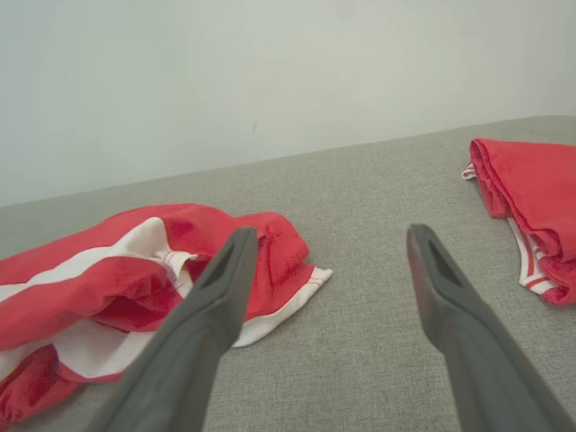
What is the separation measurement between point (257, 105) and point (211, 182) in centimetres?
21.7

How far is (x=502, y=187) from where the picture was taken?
27.8cm

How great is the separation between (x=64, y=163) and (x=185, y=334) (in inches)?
29.47

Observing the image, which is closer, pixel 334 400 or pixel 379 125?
pixel 334 400

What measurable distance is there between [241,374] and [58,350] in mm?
111

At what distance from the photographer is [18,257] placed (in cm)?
31.1

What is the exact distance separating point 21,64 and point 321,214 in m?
0.577

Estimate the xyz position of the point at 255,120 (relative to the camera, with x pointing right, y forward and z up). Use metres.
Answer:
(-0.053, 0.645, 0.160)

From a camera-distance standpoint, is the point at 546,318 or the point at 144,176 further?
the point at 144,176

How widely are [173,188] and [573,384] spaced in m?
0.435

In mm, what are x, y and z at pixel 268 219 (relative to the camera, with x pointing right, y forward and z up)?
(-15, 297, -3)

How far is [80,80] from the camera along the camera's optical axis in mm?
640

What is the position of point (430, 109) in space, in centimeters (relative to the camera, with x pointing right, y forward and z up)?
(23.6, 60.1, 17.9)

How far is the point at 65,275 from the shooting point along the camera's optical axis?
23.5cm

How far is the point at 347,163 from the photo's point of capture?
1.404 feet

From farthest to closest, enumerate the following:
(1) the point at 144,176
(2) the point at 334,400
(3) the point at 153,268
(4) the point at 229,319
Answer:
(1) the point at 144,176, (3) the point at 153,268, (2) the point at 334,400, (4) the point at 229,319

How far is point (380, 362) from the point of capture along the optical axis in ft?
0.691

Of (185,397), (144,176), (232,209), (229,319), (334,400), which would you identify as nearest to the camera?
(185,397)

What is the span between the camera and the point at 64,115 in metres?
0.674

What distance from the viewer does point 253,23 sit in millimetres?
570

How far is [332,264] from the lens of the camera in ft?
0.924

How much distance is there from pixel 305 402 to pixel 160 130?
0.570 meters

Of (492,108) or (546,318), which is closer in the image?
(546,318)
